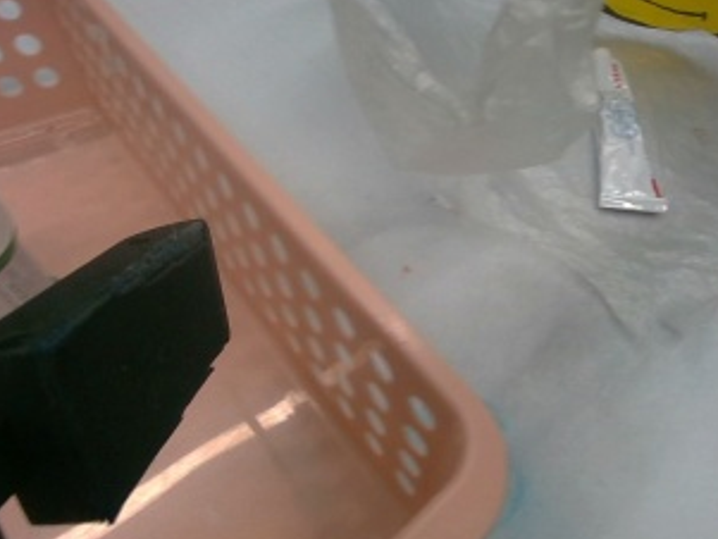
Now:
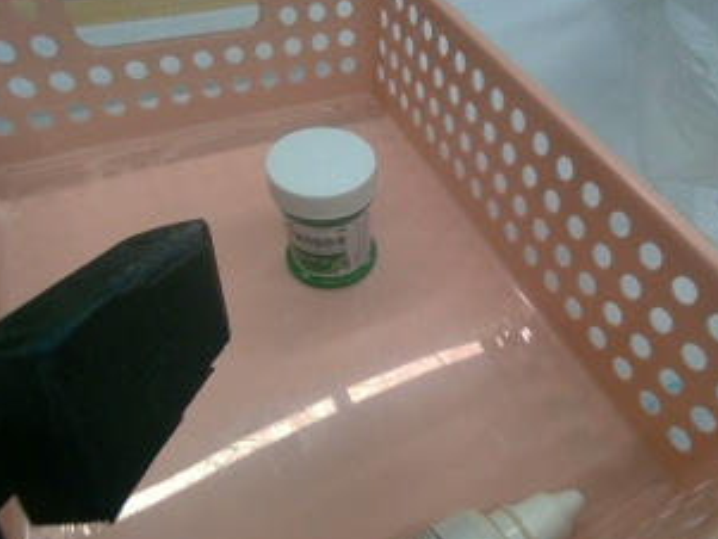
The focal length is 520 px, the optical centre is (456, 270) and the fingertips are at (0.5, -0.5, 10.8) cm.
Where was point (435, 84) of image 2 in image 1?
[130, 104]
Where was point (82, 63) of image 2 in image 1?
out of view
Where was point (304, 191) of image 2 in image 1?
out of view
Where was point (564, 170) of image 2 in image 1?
[252, 221]
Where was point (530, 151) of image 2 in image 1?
[223, 196]
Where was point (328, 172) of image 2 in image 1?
out of view
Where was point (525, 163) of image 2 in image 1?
[225, 210]
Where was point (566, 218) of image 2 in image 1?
[275, 276]
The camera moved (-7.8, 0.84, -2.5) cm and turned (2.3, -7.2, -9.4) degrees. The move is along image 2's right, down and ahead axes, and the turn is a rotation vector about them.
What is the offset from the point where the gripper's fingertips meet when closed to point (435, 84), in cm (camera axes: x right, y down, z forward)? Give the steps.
In image 1: (130, 104)
Lens distortion: small
With the camera's turn undone = (130, 104) rotated by (-2.3, 7.2, 9.4) degrees = (245, 94)
Shift in x = 245 − 435 = -190 px
Pixels from centre = 245 − 456 = -211 px
Depth = (focal length × move right − pixels from centre × move ahead) ÷ shift = (520 × (-7.8) − (-211) × (-2.5)) ÷ (-190) = (-4056 − 527.5) ÷ (-190) = -4583.5 ÷ (-190) = 24.1 cm
Right of the camera = (x − centre x) × depth ÷ focal length = (435 − 456) × 24.1 ÷ 520 = -1.0 cm
Down from the camera = (y − centre y) × depth ÷ focal length = (84 − 270) × 24.1 ÷ 520 = -8.6 cm
From the fingertips = (right, down, depth) − fingertips = (-1.0, -8.6, 24.1) − (0.5, -0.5, 10.8) = (-1.5, -8.1, 13.3) cm
If I closed now, would that point be between the fingertips? no
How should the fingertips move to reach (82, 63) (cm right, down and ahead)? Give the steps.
In image 1: out of view, so can't triangulate
Depth by eye ≈ 23.1 cm
Right of the camera ≈ -16.8 cm
Down from the camera ≈ -9.3 cm
From the fingertips = (right, down, depth) − fingertips = (-16.8, -9.3, 23.1) − (0.5, -0.5, 10.8) = (-17.3, -8.8, 12.3) cm
If I closed now, would that point be between the fingertips? no
